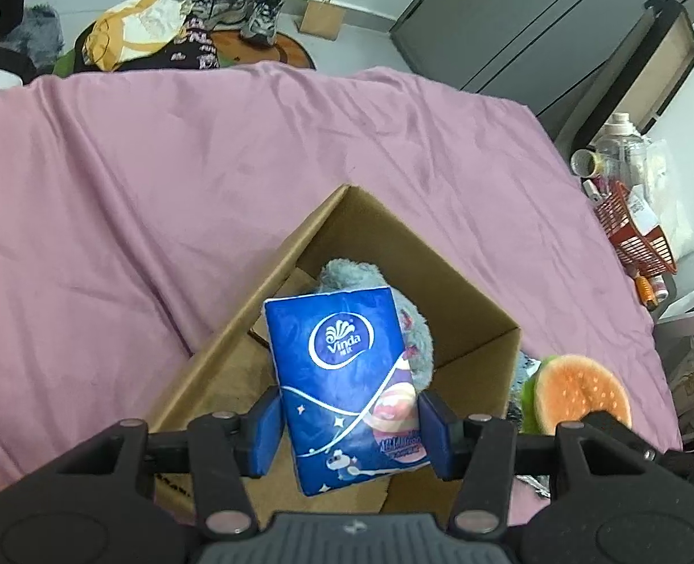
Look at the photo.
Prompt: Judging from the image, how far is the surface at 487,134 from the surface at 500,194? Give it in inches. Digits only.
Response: 4.2

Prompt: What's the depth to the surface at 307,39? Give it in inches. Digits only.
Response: 48.0

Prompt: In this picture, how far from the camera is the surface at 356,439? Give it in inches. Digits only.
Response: 5.2

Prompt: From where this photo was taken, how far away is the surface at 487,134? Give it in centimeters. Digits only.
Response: 53.4

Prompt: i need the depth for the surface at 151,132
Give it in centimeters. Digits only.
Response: 29.1

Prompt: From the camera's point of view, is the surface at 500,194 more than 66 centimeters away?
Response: no

